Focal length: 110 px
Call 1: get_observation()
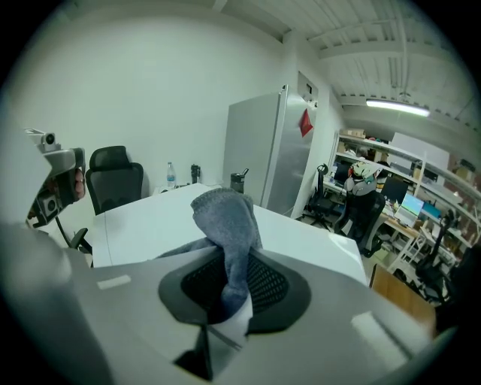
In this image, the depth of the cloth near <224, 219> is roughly 9.4 cm.
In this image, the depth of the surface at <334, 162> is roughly 222.5 cm.
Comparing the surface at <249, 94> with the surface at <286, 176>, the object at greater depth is the surface at <249, 94>.
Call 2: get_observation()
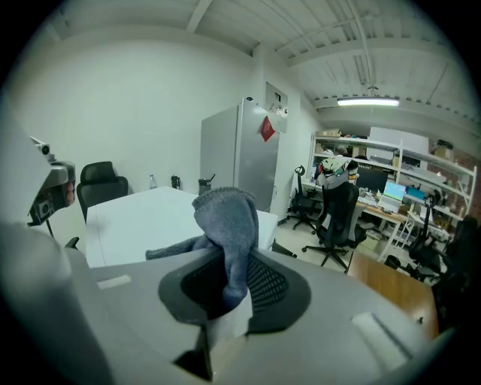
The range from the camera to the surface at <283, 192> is 180.1 cm.
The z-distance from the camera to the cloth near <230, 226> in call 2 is 9.3 cm.
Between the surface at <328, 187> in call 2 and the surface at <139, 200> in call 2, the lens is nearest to the surface at <139, 200> in call 2.
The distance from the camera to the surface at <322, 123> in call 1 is 131.3 cm.
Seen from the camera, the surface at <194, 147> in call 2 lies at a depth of 108.0 cm.
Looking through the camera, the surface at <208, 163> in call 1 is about 104.4 cm away.
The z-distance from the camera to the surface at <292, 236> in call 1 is 18.4 cm.
